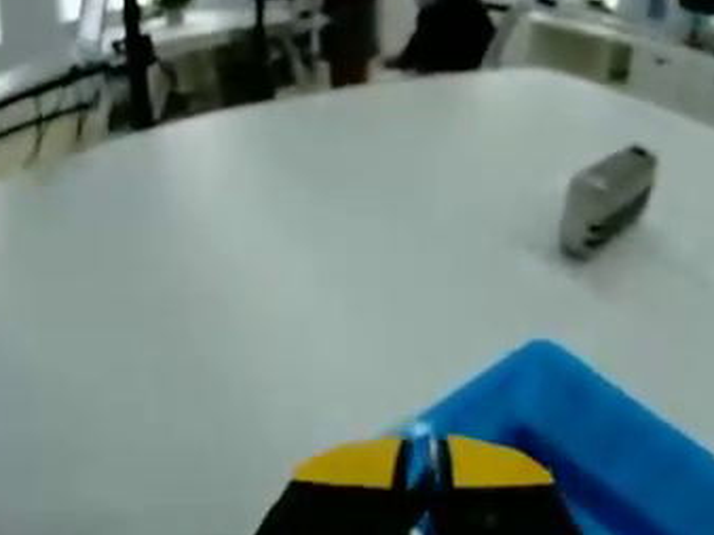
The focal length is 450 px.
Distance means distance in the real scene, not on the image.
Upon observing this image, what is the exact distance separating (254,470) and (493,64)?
1.79 metres

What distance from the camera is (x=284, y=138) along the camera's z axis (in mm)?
532

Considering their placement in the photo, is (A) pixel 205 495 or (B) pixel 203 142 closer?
(A) pixel 205 495

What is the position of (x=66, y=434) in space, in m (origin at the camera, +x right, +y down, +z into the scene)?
(-0.167, 0.098, 0.201)

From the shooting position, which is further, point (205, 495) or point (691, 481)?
point (205, 495)

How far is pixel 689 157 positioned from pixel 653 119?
0.593 feet

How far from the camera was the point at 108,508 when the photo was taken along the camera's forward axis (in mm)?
170

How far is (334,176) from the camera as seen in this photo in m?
0.44

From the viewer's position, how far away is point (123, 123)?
68.50 inches

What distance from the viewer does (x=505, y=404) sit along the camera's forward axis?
189 mm

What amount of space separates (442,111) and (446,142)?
126mm

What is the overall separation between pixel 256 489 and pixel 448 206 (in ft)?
0.95

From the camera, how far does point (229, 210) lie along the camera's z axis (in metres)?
0.39

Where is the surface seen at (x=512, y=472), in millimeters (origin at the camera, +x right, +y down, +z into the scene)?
(33, 48, 89)

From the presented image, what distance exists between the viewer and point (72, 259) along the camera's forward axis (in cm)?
33.4

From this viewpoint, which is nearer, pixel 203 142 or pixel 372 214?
pixel 372 214

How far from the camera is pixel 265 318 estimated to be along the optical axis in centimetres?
28.2

